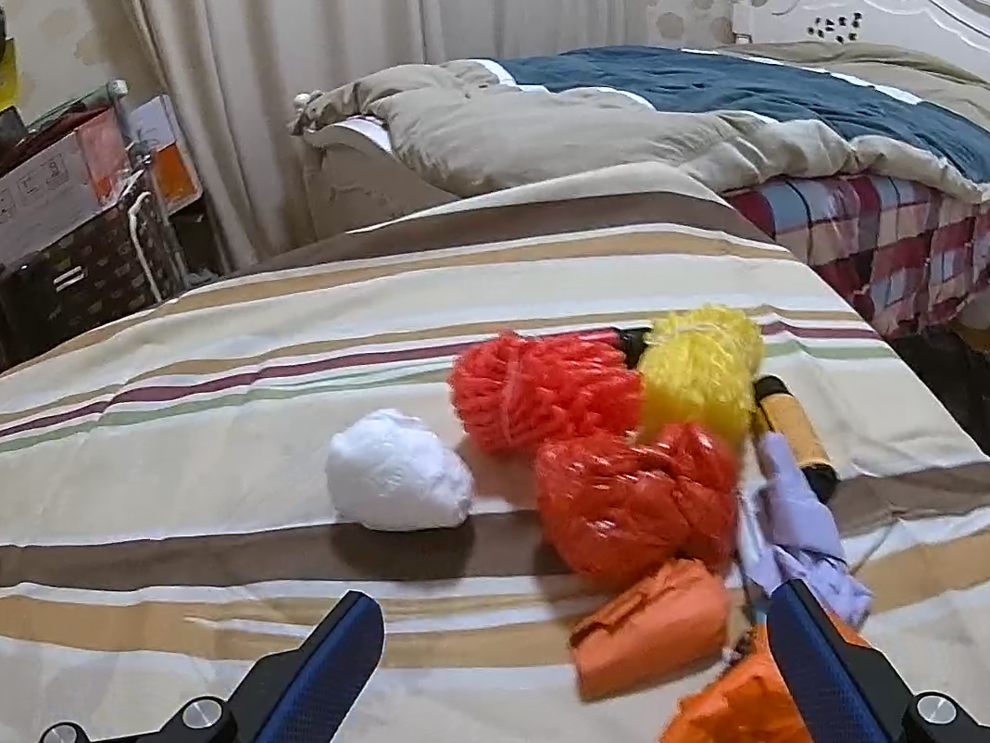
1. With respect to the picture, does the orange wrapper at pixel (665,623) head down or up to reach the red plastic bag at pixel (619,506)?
up
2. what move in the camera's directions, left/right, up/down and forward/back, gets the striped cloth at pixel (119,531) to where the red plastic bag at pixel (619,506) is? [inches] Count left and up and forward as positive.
[-9.3, 0.9, -1.5]
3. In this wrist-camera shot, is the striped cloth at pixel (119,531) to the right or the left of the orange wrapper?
left
